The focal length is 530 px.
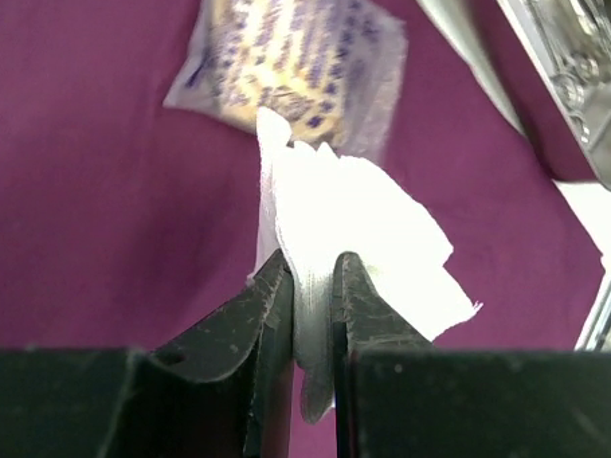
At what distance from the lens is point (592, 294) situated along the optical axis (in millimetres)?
407

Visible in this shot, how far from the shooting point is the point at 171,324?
245 mm

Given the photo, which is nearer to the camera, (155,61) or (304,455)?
(155,61)

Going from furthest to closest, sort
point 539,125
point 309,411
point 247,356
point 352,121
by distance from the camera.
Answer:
point 539,125 → point 352,121 → point 309,411 → point 247,356

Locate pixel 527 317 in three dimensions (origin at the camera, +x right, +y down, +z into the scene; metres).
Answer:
(0.157, 0.063, 0.367)

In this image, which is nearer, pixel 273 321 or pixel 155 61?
pixel 273 321

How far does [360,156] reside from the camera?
27.4cm

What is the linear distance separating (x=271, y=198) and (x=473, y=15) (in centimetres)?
25.1

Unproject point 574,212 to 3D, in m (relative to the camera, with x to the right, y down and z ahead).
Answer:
(0.206, -0.012, 0.391)

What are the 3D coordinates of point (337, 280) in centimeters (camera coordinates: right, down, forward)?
(0.8, 1.2, 12.2)

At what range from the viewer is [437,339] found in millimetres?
325

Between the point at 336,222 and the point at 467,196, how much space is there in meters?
0.219

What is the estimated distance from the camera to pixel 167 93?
238 mm

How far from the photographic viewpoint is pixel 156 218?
0.239 m

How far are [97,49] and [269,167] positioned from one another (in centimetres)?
13.2

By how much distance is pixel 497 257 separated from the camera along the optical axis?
34.9 cm

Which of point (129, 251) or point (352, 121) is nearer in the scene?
point (129, 251)

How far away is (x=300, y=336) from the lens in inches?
4.85

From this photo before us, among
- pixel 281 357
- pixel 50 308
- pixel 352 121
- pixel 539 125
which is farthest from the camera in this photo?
pixel 539 125

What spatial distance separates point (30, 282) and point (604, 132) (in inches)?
15.95

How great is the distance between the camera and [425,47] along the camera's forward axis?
311mm

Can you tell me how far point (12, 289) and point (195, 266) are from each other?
7.3 centimetres

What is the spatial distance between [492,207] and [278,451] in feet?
0.924
